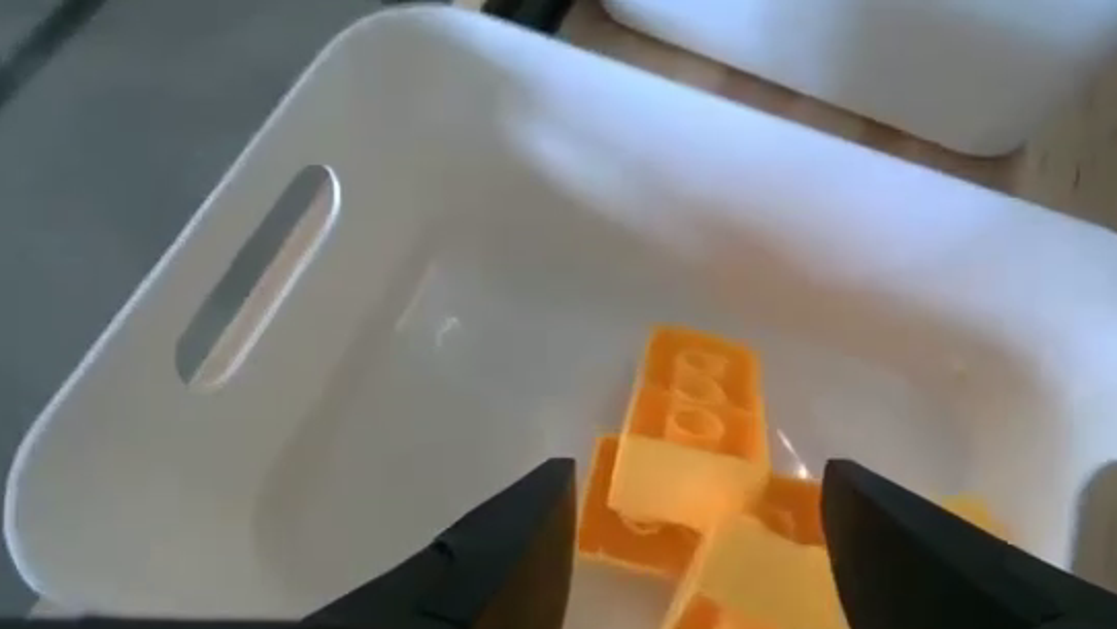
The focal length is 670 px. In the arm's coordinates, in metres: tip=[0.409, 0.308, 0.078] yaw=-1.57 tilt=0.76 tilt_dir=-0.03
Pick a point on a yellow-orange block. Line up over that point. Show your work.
Yellow-orange block: pixel (693, 446)
Where the gripper would land: (695, 530)
Offset right in the picture ≈ 0.000 m
Offset up in the picture ≈ 0.018 m
Picture right, in the arm's axes = (cos(yaw), sin(yaw)) = (cos(-1.57), sin(-1.57)) = (0.001, -1.000)
Picture up, in the arm's axes = (-sin(yaw), cos(yaw)) = (1.000, 0.001)
Move = offset right * picture right + offset up * picture up = 0.000 * (0.001, -1.000) + 0.018 * (1.000, 0.001) = (0.018, 0.000) m
Goal = tip + move = (0.409, 0.308) + (0.018, 0.000) = (0.427, 0.308) m
Length of the move = sqrt(0.018^2 + 0.000^2) = 0.018 m
Lined up before the move (within 0.02 m)? 0.018 < 0.02, so yes
